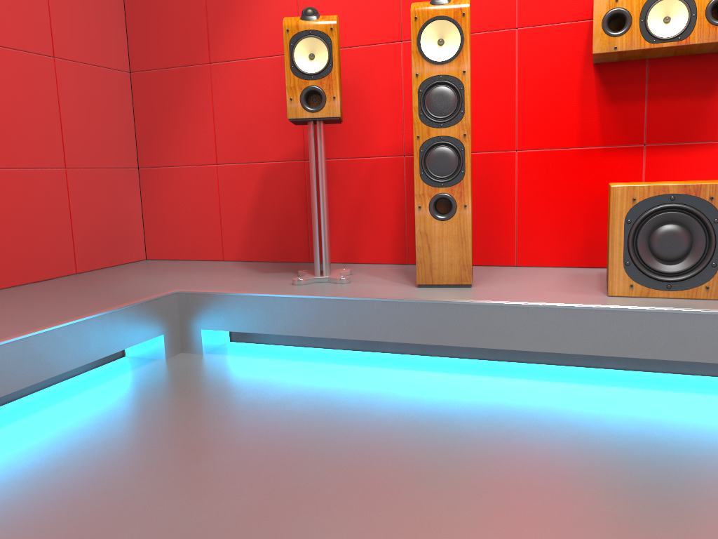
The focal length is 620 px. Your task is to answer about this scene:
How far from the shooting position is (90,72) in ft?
9.96

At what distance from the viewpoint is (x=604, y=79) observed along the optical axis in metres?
2.49

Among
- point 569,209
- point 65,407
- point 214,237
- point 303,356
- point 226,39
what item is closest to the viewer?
point 65,407

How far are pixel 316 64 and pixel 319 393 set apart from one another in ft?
4.06

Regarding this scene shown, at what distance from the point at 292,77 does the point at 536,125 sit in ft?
3.40

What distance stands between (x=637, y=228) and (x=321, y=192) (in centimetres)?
115

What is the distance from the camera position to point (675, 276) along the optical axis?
6.42 feet

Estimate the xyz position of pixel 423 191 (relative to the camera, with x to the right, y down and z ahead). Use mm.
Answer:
(233, -283, 2253)

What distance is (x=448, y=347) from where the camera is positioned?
2.28m

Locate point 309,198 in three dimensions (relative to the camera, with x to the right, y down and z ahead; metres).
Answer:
(-0.24, -0.34, 3.04)

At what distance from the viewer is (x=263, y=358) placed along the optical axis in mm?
2344

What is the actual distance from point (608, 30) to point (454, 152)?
0.73 meters

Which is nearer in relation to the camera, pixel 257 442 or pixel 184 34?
pixel 257 442

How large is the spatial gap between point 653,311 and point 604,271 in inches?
28.0

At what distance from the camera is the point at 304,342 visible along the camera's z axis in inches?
98.1

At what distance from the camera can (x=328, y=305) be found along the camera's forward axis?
2205mm

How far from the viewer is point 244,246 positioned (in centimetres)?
321

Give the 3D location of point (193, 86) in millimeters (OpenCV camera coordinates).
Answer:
(-842, -931, 3170)

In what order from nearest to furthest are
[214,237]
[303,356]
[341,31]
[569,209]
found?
[303,356] < [569,209] < [341,31] < [214,237]

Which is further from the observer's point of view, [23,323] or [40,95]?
[40,95]

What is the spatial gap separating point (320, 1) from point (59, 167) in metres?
1.43

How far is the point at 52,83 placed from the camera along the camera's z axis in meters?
2.83

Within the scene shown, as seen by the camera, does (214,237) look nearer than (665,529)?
No
